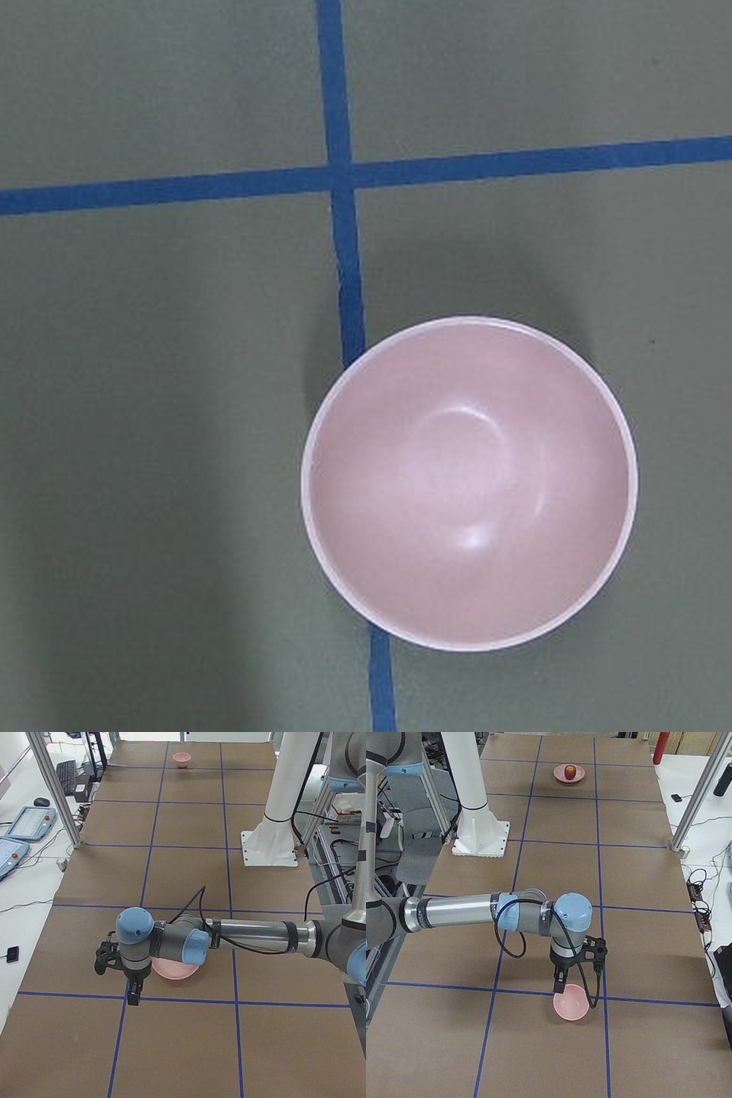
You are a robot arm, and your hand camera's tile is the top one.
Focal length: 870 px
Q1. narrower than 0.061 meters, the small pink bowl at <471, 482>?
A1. no

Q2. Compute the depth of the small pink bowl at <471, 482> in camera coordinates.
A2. 36.5 centimeters

